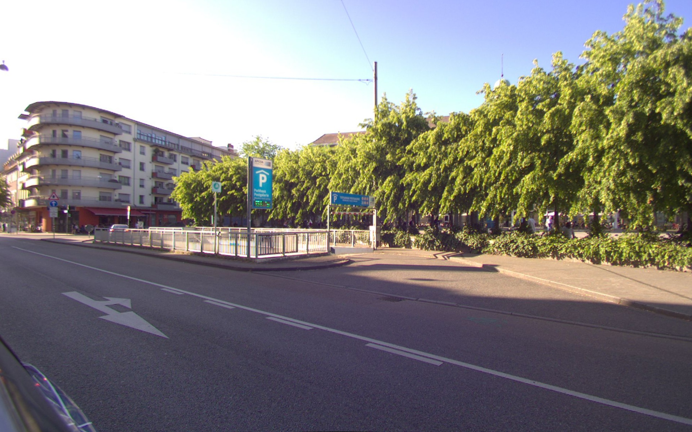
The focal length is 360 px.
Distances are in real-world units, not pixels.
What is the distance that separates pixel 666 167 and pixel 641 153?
74 cm

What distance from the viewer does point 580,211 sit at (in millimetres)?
11681

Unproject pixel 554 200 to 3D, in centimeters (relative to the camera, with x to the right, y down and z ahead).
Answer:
(765, -51, 1290)

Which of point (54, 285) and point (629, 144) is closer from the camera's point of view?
point (54, 285)

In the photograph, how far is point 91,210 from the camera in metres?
52.9

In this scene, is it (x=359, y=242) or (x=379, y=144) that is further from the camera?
(x=359, y=242)

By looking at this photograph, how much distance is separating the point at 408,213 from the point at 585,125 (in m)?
10.0

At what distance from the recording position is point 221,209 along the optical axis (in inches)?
1328

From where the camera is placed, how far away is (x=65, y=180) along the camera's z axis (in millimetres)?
50495

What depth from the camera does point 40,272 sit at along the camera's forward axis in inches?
434

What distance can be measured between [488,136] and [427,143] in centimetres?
337

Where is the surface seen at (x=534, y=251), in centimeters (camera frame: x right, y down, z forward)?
(752, 137, 1394)

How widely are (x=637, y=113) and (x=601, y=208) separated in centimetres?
304

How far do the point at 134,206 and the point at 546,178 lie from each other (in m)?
63.7

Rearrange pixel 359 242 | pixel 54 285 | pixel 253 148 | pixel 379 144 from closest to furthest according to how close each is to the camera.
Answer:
pixel 54 285, pixel 379 144, pixel 359 242, pixel 253 148

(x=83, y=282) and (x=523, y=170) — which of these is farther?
(x=523, y=170)

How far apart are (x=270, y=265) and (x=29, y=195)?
67.3 meters

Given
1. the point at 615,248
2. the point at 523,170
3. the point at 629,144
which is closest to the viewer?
the point at 629,144

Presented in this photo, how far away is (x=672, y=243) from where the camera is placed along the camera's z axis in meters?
10.7

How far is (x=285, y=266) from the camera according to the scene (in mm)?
12362

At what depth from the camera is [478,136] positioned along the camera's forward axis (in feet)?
49.2

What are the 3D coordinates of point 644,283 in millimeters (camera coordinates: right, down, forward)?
(7341, 1618, 8695)

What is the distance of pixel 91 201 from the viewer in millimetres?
53400
